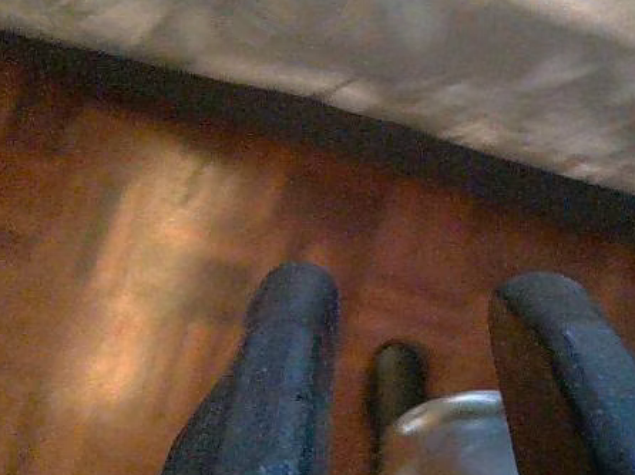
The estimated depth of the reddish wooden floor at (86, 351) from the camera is 66.6cm.
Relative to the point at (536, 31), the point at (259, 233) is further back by 36.8cm.
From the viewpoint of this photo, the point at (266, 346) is 7.4cm away.
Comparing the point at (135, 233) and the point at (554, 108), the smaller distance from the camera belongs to the point at (554, 108).
